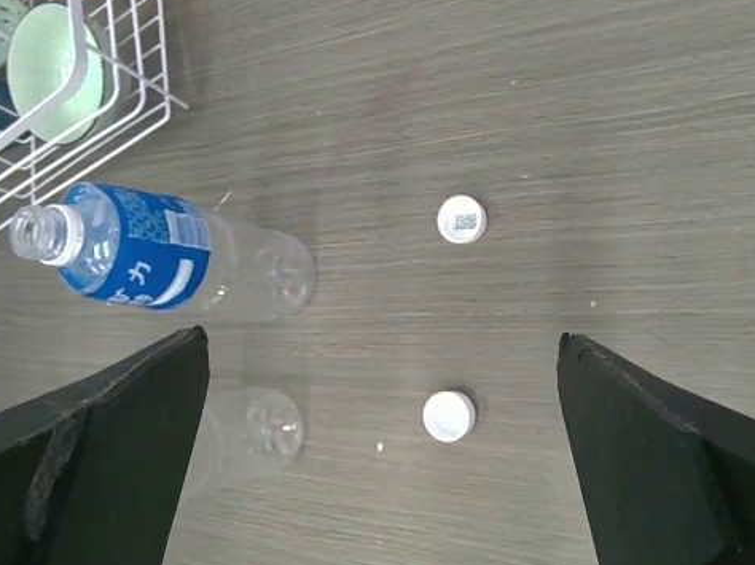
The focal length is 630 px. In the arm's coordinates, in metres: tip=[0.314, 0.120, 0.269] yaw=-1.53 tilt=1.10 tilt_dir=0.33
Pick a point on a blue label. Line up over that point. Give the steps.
Blue label: pixel (140, 261)
Going straight down, the gripper lands at: (593, 354)
Error right in the image ≈ -0.199 m
Error up in the image ≈ 0.046 m
Image right, in the arm's axes = (cos(yaw), sin(yaw)) = (cos(-1.53), sin(-1.53)) = (0.041, -0.999)
Image up, in the arm's axes = (-sin(yaw), cos(yaw)) = (0.999, 0.041)
Move = error right × image right + error up × image up = -0.199 × (0.041, -0.999) + 0.046 × (0.999, 0.041) = (0.038, 0.201) m
Goal = tip + move = (0.314, 0.120) + (0.038, 0.201) = (0.352, 0.321) m
Length of the move = √(0.038² + 0.201²) = 0.205 m
Lined up already (within 0.02 m)? 0.205 ≥ 0.02, so no
